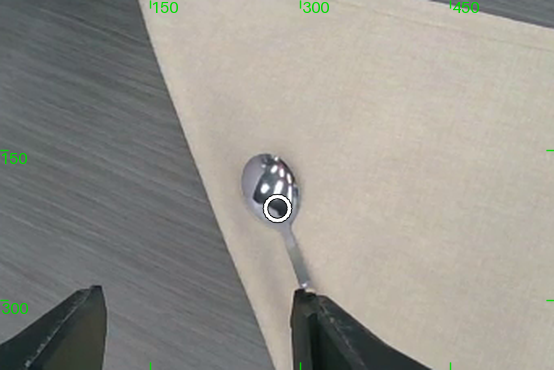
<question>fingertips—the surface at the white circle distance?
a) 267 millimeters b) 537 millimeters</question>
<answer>a) 267 millimeters</answer>
